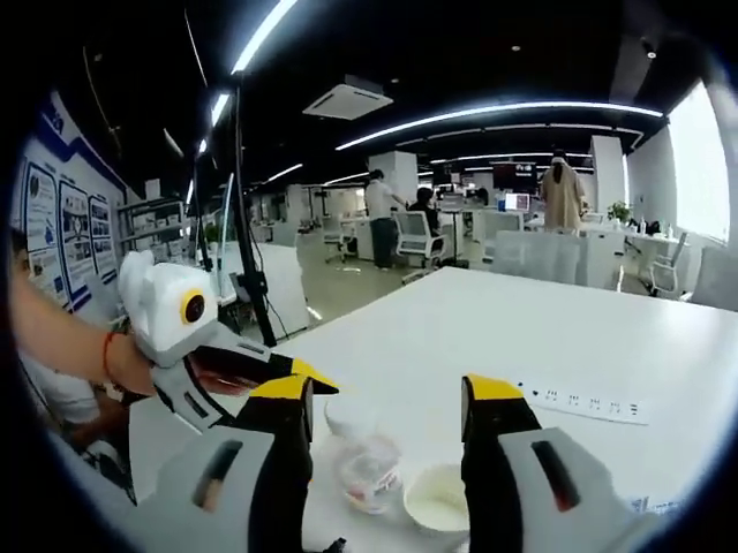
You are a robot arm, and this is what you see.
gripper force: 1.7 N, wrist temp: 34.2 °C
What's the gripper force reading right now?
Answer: It's 1.7 N.
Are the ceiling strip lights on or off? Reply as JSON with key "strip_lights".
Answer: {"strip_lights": "on"}
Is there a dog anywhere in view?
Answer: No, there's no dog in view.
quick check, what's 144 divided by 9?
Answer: 144 divided by 9 is 16.
Pixel column 246, row 328 is further than pixel column 330, row 326 by how much, in millimeters?
Answer: ~1436 millimetres.
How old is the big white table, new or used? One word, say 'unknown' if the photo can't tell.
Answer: Unknown
What depth would a depth sensor at the camera report for the spot at column 364, row 467, in millimeters?
Answer: ~127 millimetres.
